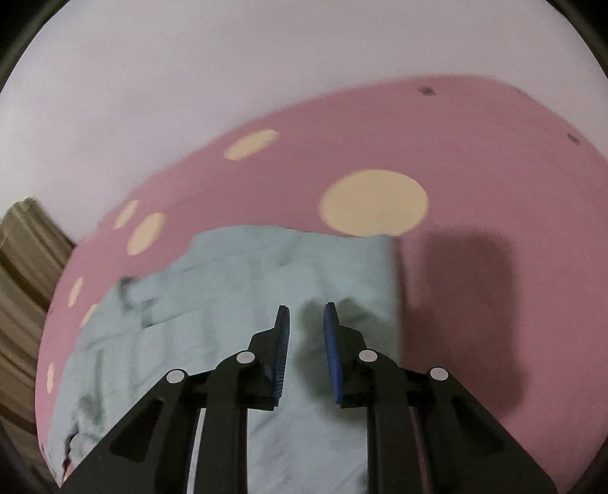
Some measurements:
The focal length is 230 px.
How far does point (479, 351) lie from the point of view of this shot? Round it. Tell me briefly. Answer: Approximately 0.12m.
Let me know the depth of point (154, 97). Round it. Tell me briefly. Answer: Roughly 0.44m from the viewpoint.
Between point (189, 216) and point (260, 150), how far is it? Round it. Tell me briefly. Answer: Looks like 0.19m.
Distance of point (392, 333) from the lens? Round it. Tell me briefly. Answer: 0.14m from the camera.
